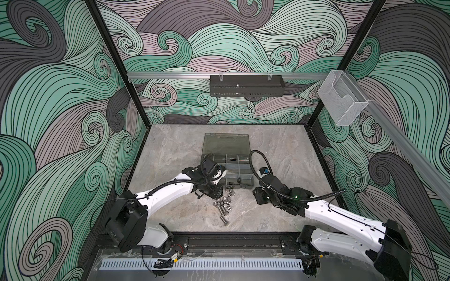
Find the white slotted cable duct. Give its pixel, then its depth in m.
(290, 264), 0.709 m
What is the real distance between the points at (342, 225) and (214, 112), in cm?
91.8
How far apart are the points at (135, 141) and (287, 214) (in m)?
0.993
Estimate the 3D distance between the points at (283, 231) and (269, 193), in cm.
31.8
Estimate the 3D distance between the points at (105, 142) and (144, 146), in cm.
29.1
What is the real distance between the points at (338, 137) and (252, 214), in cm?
66.9
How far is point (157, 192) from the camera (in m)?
0.485
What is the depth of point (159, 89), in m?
1.059
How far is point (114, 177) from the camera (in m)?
0.894
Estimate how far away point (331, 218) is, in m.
0.480
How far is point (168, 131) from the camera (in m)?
1.200
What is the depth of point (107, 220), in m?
0.445
